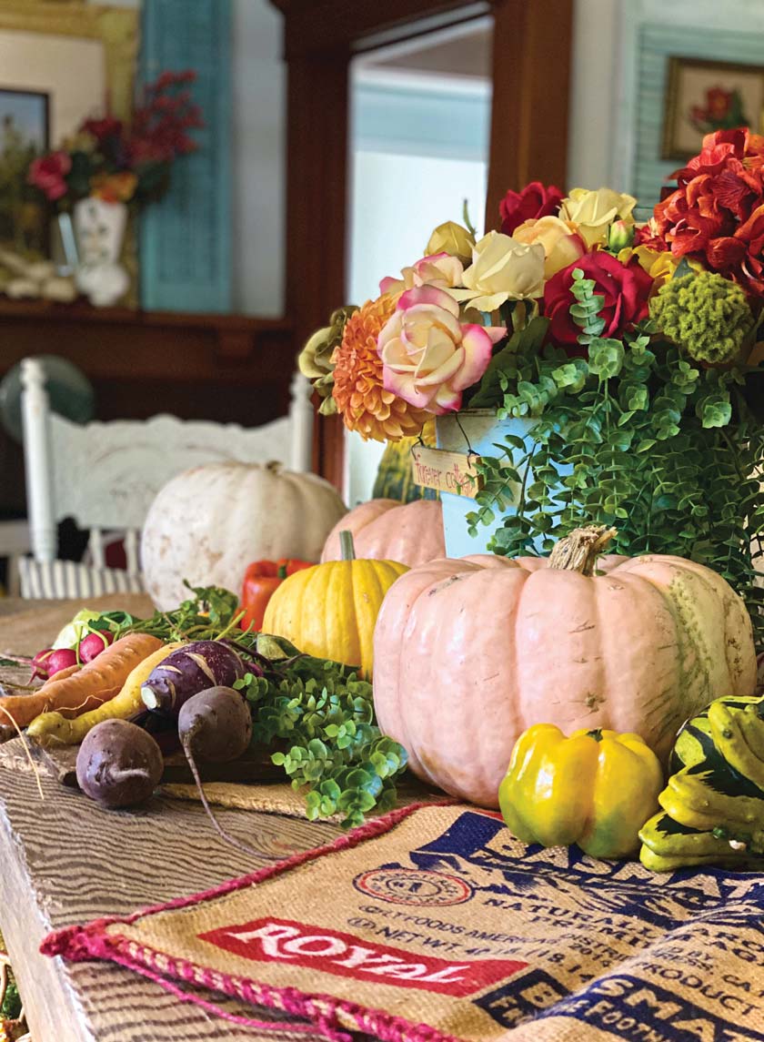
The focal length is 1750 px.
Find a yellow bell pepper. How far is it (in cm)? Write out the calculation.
Position in the image: (580, 790)
Opposite edges: (501, 784), (657, 794)
Apparent size = sqrt((657 - 501)**2 + (794 - 784)**2) = 156 px
Actual size ~ 8.3 cm
Depth = focal length * actual size / apparent size = 1750 * 8.3 / 156 = 93.1 cm
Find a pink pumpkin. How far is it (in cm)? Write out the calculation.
Position in the image: (548, 654)
Opposite edges: (374, 682), (748, 623)
Apparent size = sqrt((748 - 374)**2 + (682 - 623)**2) = 379 px
Actual size ~ 21.5 cm
Depth = focal length * actual size / apparent size = 1750 * 21.5 / 379 = 99.3 cm
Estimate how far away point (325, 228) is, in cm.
410.2
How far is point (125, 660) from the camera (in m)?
1.16
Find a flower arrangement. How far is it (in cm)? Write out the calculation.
Position in the image: (123, 150)
Opposite edges: (45, 198), (198, 106)
Apparent size = sqrt((198 - 45)**2 + (198 - 106)**2) = 179 px
Actual size ~ 38.2 cm
Depth = focal length * actual size / apparent size = 1750 * 38.2 / 179 = 373.5 cm
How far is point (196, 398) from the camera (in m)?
4.24
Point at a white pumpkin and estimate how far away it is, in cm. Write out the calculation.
Position in the image: (232, 525)
Opposite edges: (143, 554), (334, 492)
Apparent size = sqrt((334 - 143)**2 + (554 - 492)**2) = 201 px
Actual size ~ 20.1 cm
Depth = focal length * actual size / apparent size = 1750 * 20.1 / 201 = 175.0 cm
